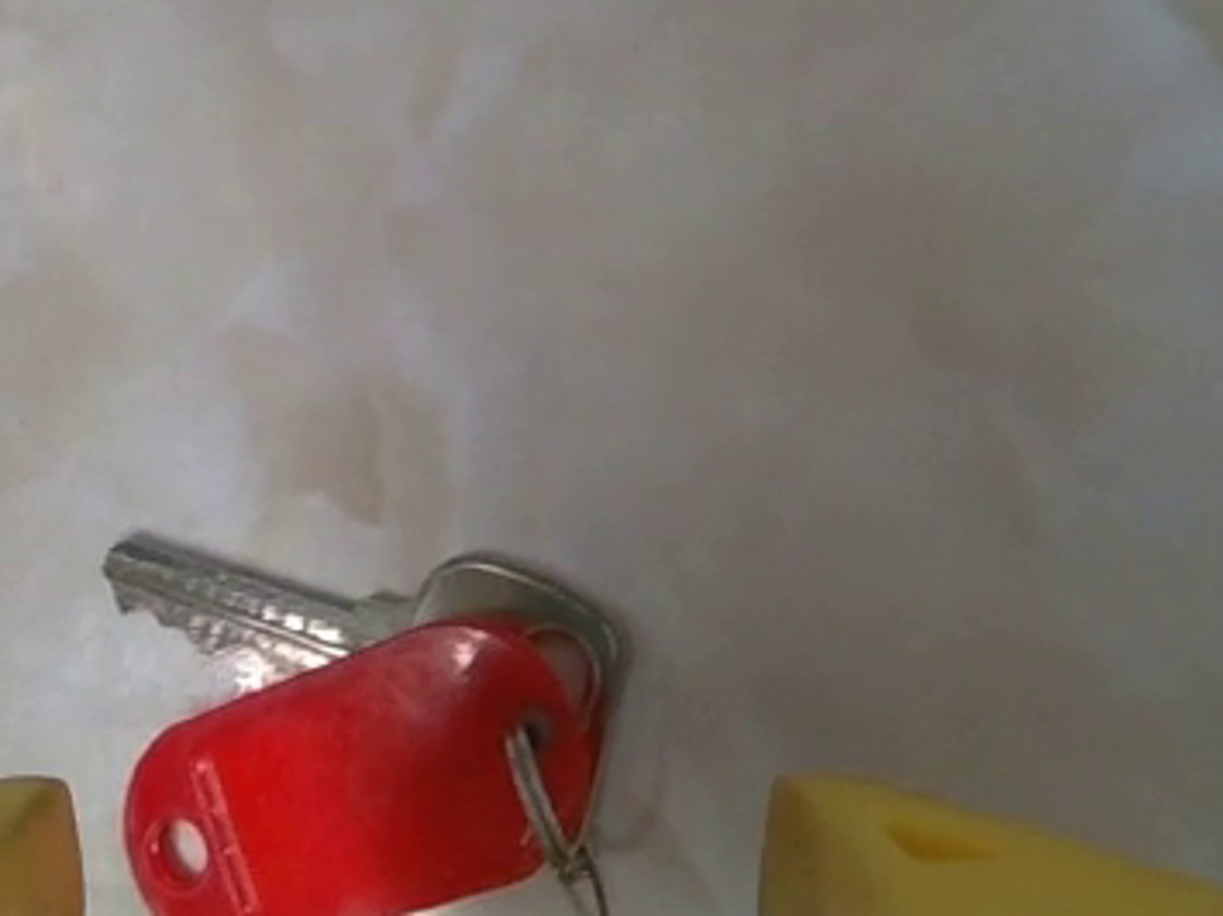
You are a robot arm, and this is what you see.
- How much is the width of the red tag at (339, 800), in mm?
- 21 mm
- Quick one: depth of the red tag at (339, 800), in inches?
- 4.6 in
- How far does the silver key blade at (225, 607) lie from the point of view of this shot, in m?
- 0.130 m
